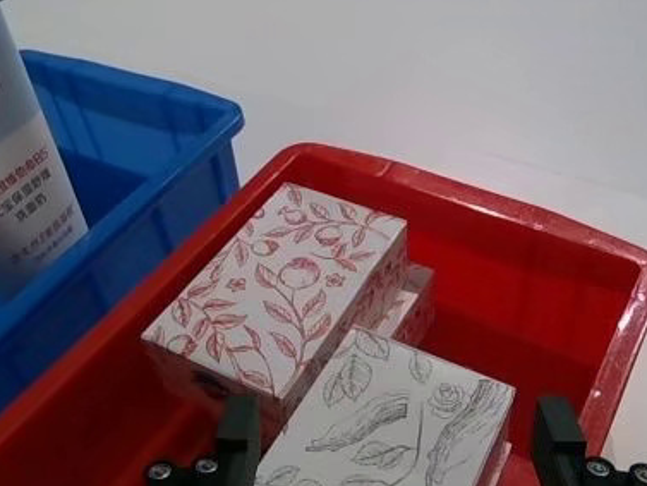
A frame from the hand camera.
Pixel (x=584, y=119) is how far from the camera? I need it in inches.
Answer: Close to 20.0 in.
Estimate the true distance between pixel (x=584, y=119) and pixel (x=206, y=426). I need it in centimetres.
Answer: 36.0 cm or so.
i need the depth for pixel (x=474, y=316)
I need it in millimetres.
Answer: The depth is 346 mm.
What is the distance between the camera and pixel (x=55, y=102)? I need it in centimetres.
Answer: Maybe 45.4 cm.
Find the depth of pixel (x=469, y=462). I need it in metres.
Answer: Depth: 0.223 m.
